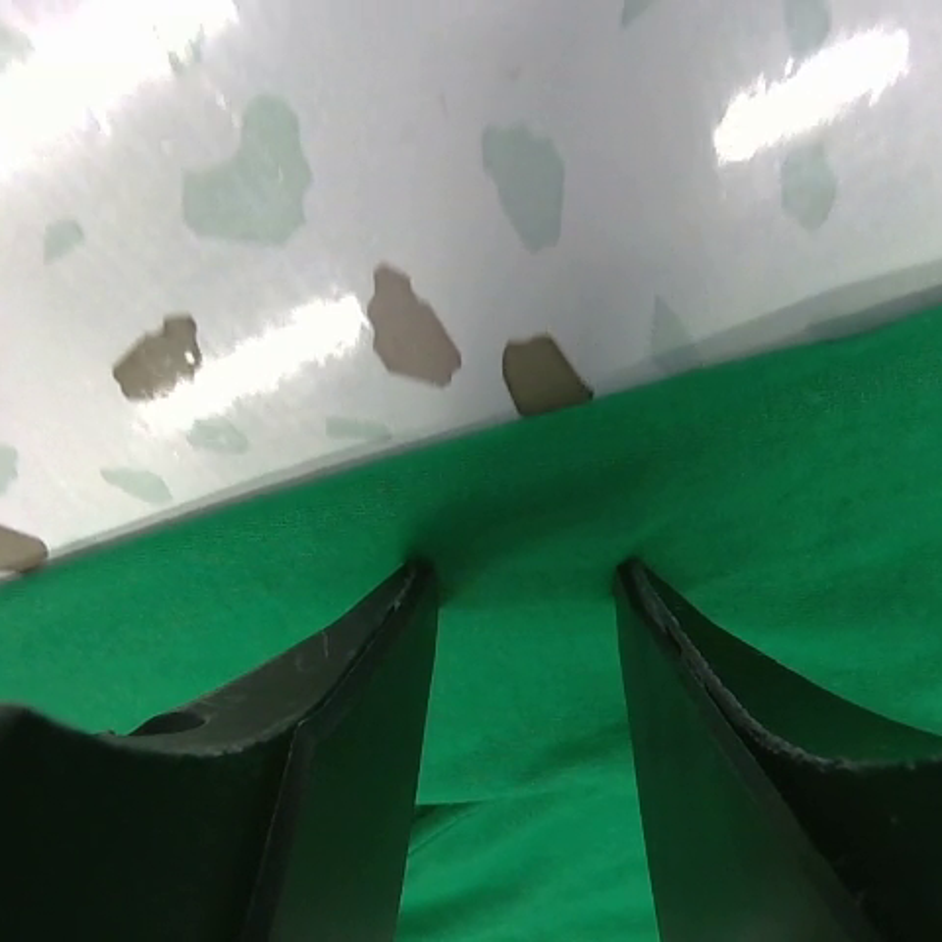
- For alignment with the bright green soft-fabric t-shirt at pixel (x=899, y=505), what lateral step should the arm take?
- right 67 mm
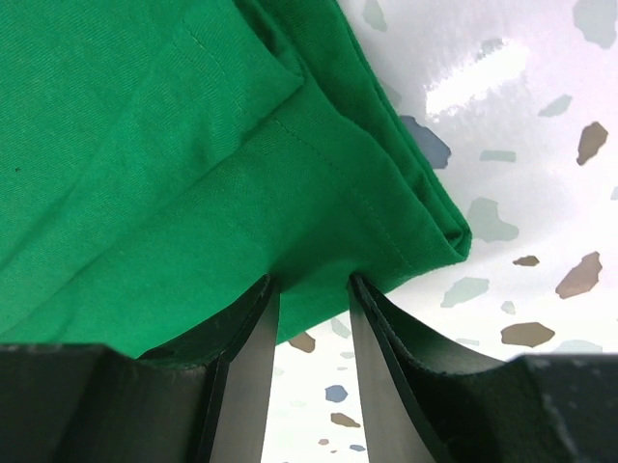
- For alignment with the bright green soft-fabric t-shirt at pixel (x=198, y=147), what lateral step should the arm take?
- left 37 mm
